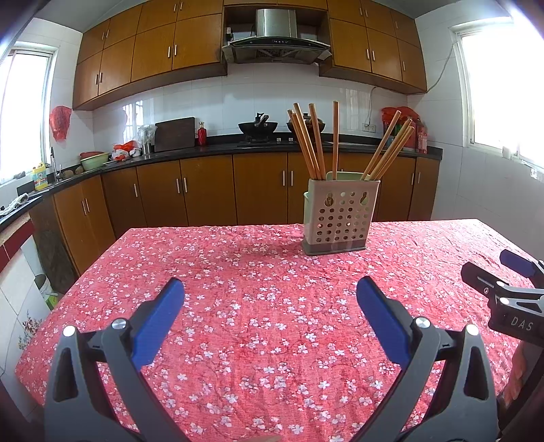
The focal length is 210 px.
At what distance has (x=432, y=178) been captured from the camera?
60.35 inches

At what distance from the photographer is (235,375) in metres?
0.168

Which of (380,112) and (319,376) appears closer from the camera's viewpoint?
(319,376)

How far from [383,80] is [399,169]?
90.5 centimetres

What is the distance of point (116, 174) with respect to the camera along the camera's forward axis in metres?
1.281

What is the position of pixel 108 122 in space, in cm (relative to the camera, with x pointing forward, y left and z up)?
(156.8, 178.4, 108.5)

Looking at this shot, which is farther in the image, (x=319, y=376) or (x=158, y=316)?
(x=319, y=376)

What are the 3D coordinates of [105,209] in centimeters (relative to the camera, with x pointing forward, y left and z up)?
(134.9, 139.4, 10.7)

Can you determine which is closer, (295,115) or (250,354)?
(250,354)

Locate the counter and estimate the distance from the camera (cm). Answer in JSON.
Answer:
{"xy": [272, 340], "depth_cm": 21.3}

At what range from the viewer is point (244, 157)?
1360 mm

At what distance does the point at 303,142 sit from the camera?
27.6 centimetres

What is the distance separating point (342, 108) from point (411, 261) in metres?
1.926

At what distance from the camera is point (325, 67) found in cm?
147.0

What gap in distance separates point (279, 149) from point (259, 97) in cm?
75.2

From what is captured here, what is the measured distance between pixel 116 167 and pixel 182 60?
993 millimetres

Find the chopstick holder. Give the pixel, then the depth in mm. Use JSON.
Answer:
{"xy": [342, 218], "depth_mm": 356}

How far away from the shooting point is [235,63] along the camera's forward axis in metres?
1.520

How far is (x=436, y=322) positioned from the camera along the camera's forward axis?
196 mm
